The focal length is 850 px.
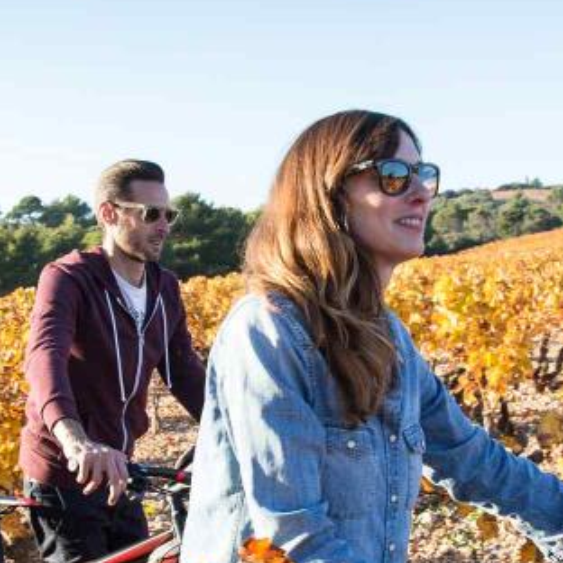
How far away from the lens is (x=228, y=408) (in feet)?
4.68

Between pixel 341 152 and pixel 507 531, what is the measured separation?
13.3 feet

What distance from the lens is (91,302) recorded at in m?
2.85

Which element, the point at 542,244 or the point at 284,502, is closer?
the point at 284,502

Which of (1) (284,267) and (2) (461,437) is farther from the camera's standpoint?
(2) (461,437)

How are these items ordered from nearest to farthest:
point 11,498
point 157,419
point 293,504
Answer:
1. point 293,504
2. point 11,498
3. point 157,419

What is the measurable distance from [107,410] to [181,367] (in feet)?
1.02

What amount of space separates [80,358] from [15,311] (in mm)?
10857

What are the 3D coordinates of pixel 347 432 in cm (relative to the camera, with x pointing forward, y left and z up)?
(148, -12, -27)

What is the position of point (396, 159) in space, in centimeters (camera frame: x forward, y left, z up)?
(157, -21, 22)

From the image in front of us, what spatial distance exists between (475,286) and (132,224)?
22.9 feet

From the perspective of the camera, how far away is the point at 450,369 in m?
8.94

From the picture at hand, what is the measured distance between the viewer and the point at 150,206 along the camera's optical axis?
2.87 meters

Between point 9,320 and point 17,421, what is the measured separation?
5.90m

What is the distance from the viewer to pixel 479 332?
7.21 m

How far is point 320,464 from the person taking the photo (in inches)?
55.8

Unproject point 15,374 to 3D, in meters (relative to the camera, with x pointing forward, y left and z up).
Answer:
(6.44, 2.00, -0.71)

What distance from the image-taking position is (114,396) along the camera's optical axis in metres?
2.93

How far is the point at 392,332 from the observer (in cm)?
166

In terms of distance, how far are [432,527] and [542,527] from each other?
380 cm

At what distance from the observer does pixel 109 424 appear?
2.95 metres

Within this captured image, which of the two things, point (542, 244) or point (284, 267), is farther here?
point (542, 244)

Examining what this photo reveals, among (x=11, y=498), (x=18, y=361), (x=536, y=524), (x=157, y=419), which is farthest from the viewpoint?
(x=157, y=419)
